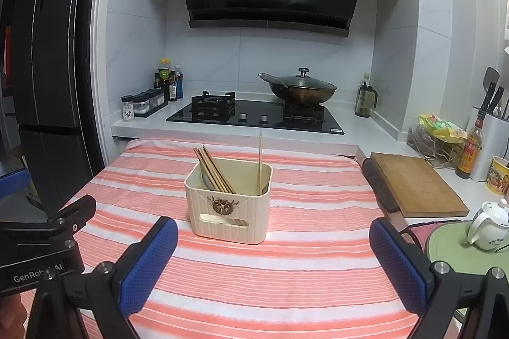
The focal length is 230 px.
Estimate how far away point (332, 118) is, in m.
1.096
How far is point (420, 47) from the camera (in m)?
0.738
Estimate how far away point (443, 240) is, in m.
0.346
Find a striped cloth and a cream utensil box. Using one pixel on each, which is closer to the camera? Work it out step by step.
Striped cloth: at (307, 299), depth ≈ 32.8 cm
Cream utensil box: at (237, 217), depth ≈ 41.1 cm
Depths: 32.8 < 41.1
Closer to the camera: striped cloth
